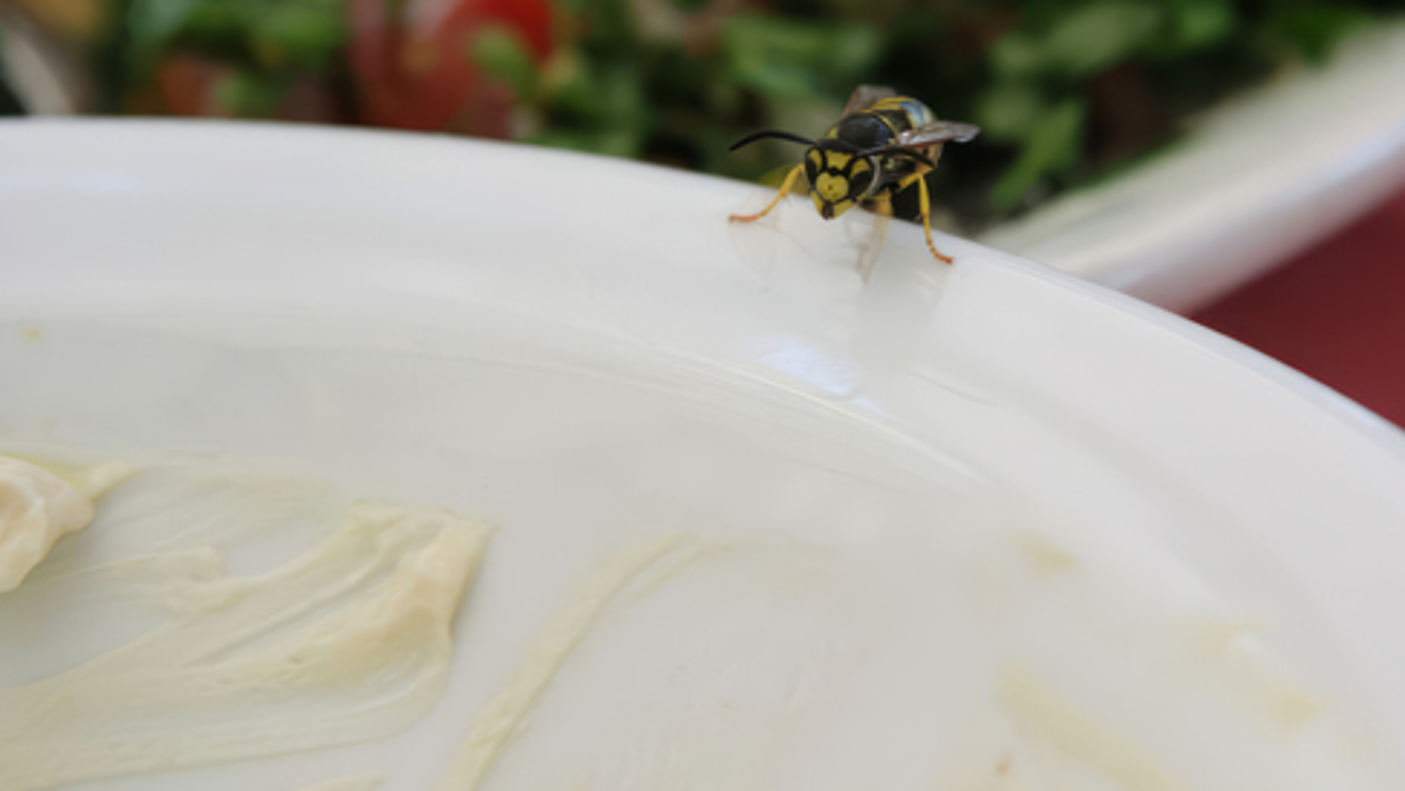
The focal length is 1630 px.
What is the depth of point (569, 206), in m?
0.087
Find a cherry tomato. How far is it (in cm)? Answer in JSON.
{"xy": [442, 47], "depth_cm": 14.9}
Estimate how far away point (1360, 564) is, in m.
0.070
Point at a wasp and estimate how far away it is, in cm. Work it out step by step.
Position in the image: (869, 157)
Endpoints: (734, 217), (976, 134)
Apparent span = √((976 - 734)² + (217 - 134)²) = 256 px
True span ≈ 1.3 cm
Distance = focal length × true span / apparent span = 1630 × 1.3 / 256 = 8.3 cm
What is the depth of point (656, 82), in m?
0.144
